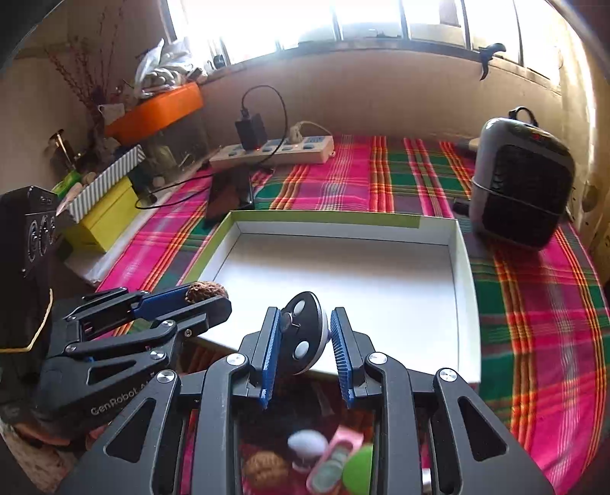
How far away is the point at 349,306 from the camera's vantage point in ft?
0.621

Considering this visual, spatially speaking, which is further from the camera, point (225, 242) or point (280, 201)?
point (280, 201)

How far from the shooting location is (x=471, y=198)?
0.656 feet

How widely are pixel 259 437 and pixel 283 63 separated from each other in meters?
0.608

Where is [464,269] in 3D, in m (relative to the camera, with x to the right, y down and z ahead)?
(0.131, 0.012, 0.158)

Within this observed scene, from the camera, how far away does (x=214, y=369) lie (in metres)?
0.072

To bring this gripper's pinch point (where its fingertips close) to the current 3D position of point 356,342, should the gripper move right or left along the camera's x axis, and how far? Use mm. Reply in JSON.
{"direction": "right", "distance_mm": 20}

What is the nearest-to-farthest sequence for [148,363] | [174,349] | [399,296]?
[148,363]
[174,349]
[399,296]

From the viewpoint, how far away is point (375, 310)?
0.181 metres

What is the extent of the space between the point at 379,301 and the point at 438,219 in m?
0.094

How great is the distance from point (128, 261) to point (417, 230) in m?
0.407

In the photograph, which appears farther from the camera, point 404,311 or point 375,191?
point 375,191

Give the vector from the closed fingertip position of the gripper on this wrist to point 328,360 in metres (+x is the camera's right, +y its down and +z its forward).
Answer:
(0.017, 0.041, 0.032)

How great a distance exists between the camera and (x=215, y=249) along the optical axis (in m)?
0.237

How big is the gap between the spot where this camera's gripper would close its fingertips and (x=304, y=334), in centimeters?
1.8

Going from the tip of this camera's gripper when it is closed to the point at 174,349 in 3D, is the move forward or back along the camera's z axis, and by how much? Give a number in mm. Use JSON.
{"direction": "back", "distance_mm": 34}

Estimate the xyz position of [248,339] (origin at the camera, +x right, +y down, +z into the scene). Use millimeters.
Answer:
(-23, 35, 93)

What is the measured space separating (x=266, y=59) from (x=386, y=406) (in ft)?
1.975

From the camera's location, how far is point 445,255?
199 millimetres

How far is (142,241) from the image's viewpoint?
332 millimetres

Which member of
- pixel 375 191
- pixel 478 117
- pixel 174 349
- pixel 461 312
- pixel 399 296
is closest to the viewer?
pixel 174 349

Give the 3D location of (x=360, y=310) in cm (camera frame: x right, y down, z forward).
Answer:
(4.7, 4.5, 18.5)

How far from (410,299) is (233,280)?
6.71 inches

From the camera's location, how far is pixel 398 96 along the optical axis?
14.76 inches

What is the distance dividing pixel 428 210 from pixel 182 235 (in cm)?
33.6

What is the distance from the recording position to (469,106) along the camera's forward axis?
0.322 meters
